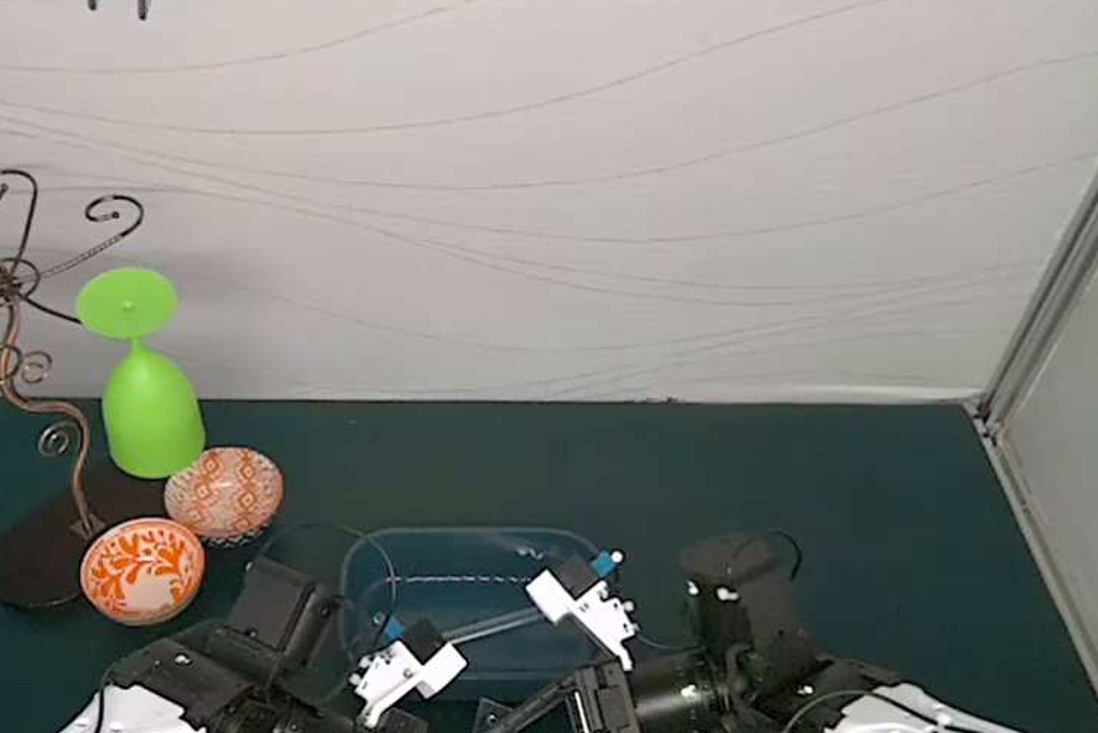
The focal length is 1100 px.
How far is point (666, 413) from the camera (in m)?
1.26
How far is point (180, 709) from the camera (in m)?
0.60
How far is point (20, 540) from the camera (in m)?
1.10
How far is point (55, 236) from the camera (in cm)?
91.1
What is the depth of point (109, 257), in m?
0.90
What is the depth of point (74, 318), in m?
0.84
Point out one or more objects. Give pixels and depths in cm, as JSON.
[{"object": "metal wire cup stand", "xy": [38, 556], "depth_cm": 107.4}, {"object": "green plastic goblet", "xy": [150, 422], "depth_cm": 90.9}, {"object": "red blue patterned bowl", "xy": [233, 496], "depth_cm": 114.5}]
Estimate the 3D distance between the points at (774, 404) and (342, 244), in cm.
52.7
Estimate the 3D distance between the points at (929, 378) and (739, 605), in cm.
69.9
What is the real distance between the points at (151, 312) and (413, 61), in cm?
32.9
